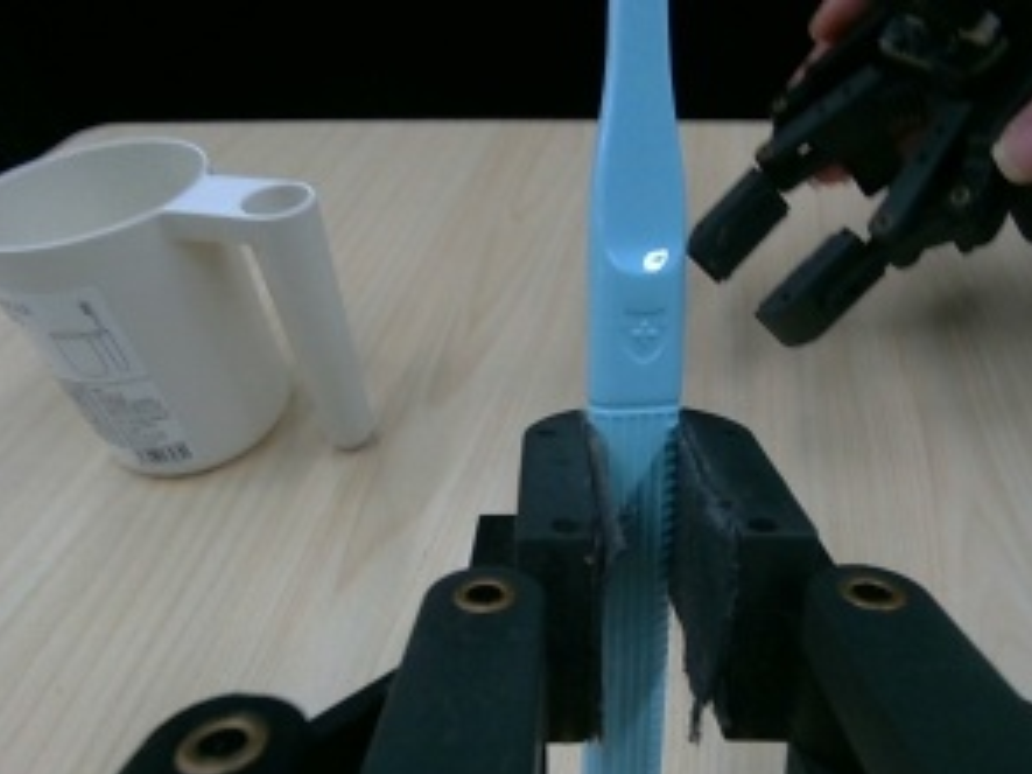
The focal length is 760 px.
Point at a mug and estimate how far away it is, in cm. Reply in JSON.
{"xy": [127, 295], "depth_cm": 21.9}
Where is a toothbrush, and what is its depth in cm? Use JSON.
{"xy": [634, 264], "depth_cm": 7.9}
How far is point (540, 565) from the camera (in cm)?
7.1
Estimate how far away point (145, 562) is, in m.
0.246
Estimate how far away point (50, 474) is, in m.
0.280
